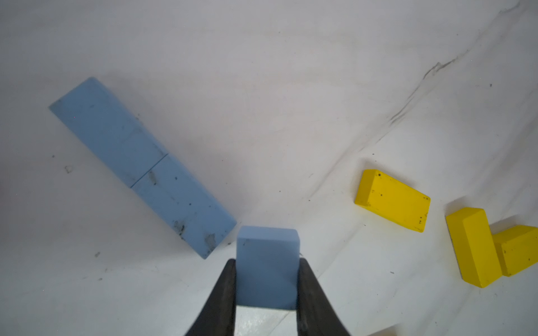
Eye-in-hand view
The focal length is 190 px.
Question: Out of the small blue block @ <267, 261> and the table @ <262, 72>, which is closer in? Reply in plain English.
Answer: The small blue block is closer.

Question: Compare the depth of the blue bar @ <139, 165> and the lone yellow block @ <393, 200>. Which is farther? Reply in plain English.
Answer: The farther one is the lone yellow block.

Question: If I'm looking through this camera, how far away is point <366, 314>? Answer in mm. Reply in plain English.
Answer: 154 millimetres.

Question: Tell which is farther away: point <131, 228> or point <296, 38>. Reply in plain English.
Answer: Point <296, 38> is farther.

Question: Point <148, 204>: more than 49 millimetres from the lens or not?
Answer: yes

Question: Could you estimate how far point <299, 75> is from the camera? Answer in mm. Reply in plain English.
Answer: Looks like 157 millimetres.

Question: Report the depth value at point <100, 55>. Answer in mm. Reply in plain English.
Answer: Roughly 125 millimetres from the viewpoint.

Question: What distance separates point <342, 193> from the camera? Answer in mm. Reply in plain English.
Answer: The camera is 158 millimetres from point <342, 193>.

